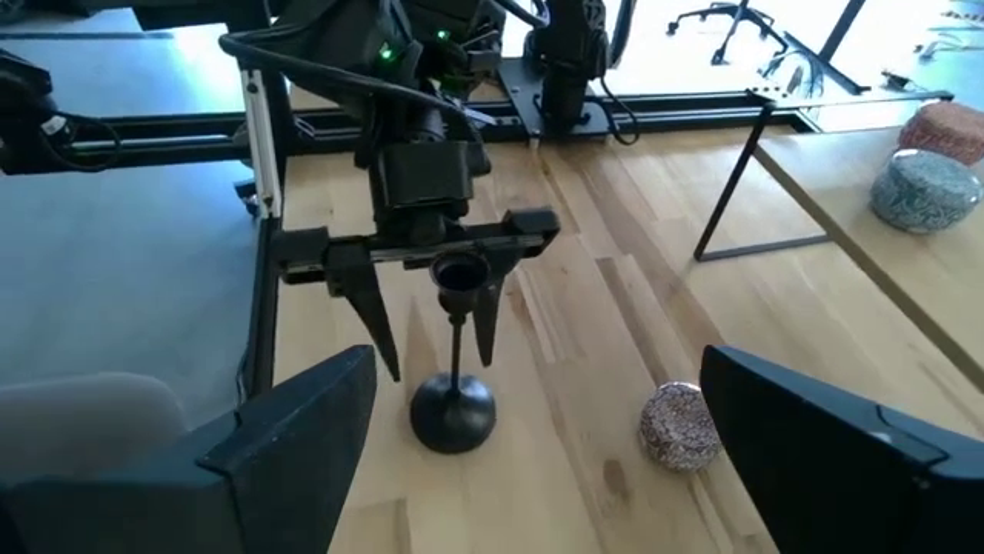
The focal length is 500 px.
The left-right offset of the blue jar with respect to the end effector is 291 millimetres to the right.
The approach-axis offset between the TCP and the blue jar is 253 millimetres.
